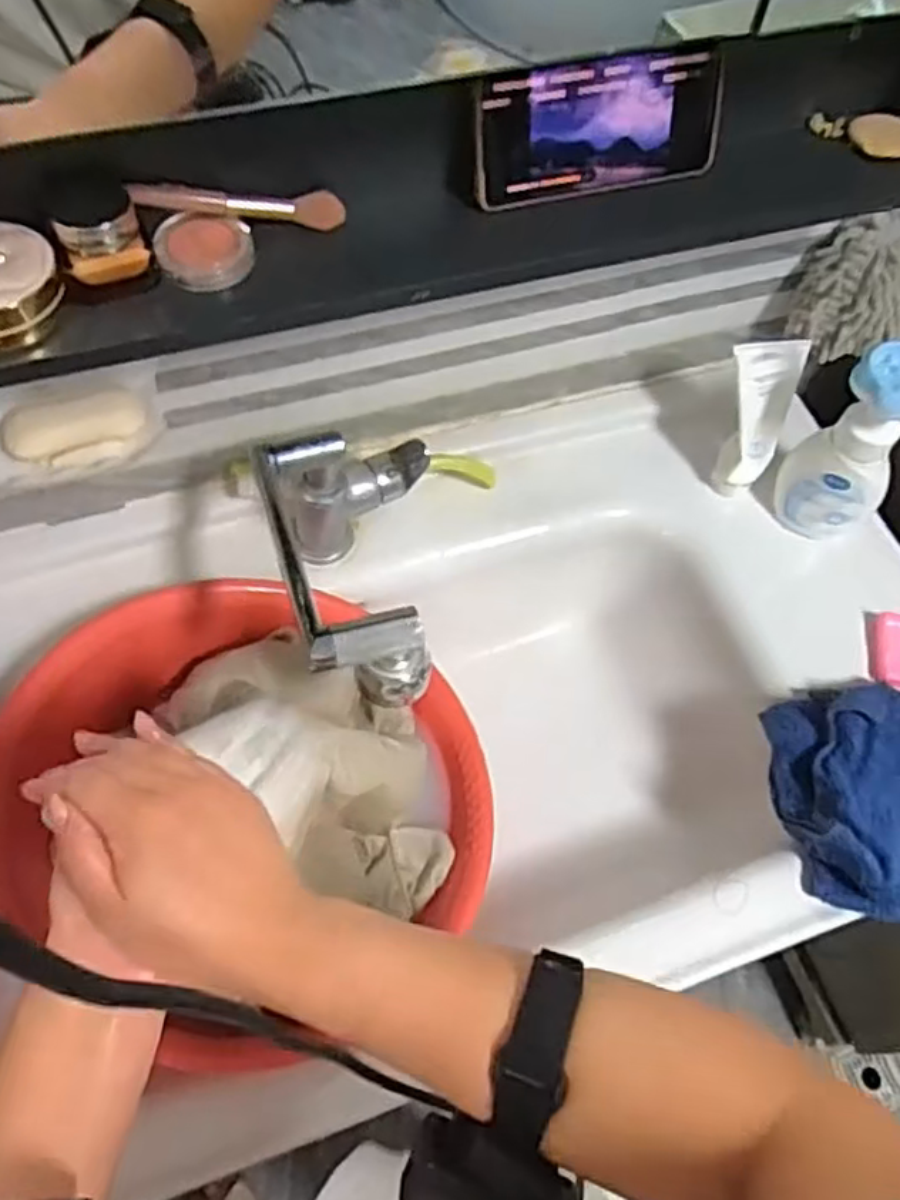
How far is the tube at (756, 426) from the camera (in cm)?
78.7
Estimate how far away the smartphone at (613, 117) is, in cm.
55.0
